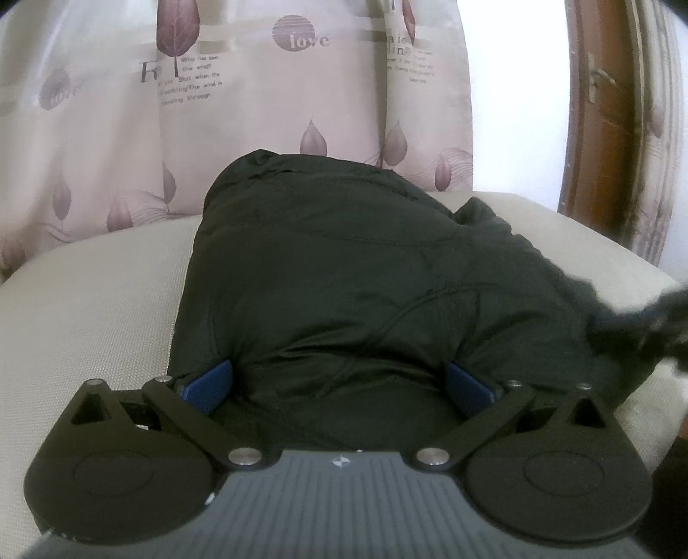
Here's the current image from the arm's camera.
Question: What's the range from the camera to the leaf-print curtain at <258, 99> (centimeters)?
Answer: It's about 46.3 cm away.

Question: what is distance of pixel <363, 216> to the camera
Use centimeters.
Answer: The camera is 19.8 cm from pixel <363, 216>.

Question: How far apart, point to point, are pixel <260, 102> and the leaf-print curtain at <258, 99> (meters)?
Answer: ~0.008 m

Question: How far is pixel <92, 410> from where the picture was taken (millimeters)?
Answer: 70 mm.

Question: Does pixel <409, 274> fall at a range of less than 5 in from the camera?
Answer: Nope.

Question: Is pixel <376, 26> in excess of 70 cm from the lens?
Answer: Nope.

